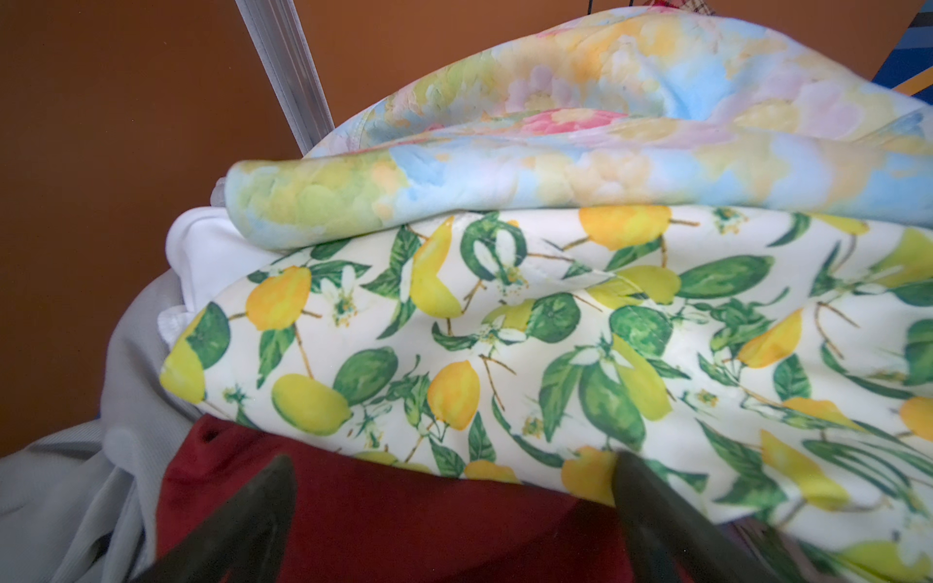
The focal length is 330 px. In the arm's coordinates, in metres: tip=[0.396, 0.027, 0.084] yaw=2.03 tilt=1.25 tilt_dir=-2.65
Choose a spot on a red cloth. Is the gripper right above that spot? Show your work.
Red cloth: at (384, 523)
Where the gripper would land: (460, 505)
Offset right in the picture ≈ -0.027 m
Offset up in the picture ≈ -0.005 m
Picture right, in the arm's axes = (cos(yaw), sin(yaw)) = (cos(2.03), sin(2.03)) = (-0.443, 0.896)
Picture up, in the arm's axes = (-sin(yaw), cos(yaw)) = (-0.896, -0.443)
Move = offset right × picture right + offset up × picture up = -0.027 × (-0.443, 0.896) + (-0.005) × (-0.896, -0.443) = (0.016, -0.022) m
Target = tip + move = (0.396, 0.027) + (0.016, -0.022) = (0.412, 0.005) m
Distance to move = √(0.016² + (-0.022)²) = 0.027 m
Lined up (within 0.02 m)? 0.027 ≥ 0.02, so no
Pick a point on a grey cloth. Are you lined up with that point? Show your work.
Grey cloth: at (82, 482)
Where the gripper would land: (460, 505)
Offset right in the picture ≈ -0.161 m
Offset up in the picture ≈ 0.014 m
Picture right, in the arm's axes = (cos(yaw), sin(yaw)) = (cos(2.03), sin(2.03)) = (-0.443, 0.896)
Picture up, in the arm's axes = (-sin(yaw), cos(yaw)) = (-0.896, -0.443)
Move = offset right × picture right + offset up × picture up = -0.161 × (-0.443, 0.896) + 0.014 × (-0.896, -0.443) = (0.059, -0.150) m
Target = tip + move = (0.396, 0.027) + (0.059, -0.150) = (0.455, -0.123) m
Distance to move = √(0.059² + (-0.150)²) = 0.161 m
Lined up (within 0.02 m)? 0.161 ≥ 0.02, so no
